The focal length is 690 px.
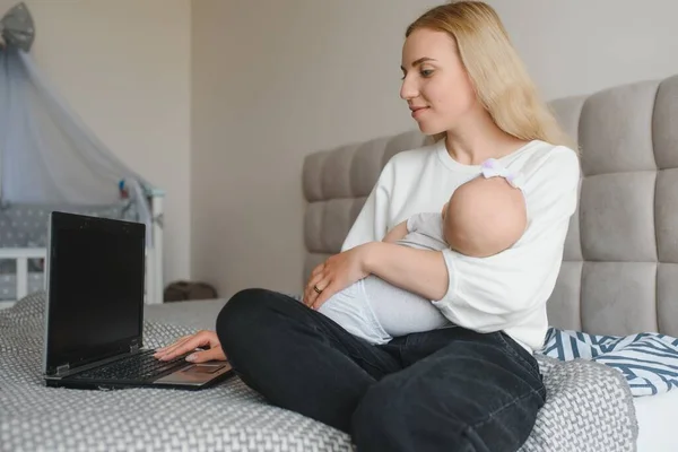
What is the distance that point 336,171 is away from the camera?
210 cm

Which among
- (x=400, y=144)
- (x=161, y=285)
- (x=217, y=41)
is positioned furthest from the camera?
(x=217, y=41)

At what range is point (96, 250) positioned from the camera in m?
1.04

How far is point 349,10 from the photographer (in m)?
2.24

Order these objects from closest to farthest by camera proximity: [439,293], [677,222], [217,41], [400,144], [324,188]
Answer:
1. [439,293]
2. [677,222]
3. [400,144]
4. [324,188]
5. [217,41]

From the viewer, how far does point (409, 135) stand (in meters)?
1.78

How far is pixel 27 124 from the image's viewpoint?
279cm

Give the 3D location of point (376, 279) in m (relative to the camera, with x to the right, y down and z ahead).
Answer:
(0.05, 0.07, 0.95)

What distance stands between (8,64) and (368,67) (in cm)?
156

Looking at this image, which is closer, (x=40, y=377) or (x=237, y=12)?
(x=40, y=377)

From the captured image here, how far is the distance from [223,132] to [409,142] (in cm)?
155

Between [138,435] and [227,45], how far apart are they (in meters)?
2.63

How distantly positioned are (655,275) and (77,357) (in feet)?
3.23

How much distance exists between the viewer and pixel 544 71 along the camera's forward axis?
5.24 feet

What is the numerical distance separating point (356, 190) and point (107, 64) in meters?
1.77

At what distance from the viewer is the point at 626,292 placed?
128 centimetres

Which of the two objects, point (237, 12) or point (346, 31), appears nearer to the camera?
point (346, 31)

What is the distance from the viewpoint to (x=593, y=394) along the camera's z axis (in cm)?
87

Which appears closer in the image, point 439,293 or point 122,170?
point 439,293

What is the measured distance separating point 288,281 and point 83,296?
5.18 feet

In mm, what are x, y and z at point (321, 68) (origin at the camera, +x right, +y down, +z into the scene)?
(-61, -547, 2395)

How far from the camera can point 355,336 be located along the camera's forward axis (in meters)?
0.92

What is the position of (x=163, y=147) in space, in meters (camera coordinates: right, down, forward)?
(-0.86, -0.38, 3.36)
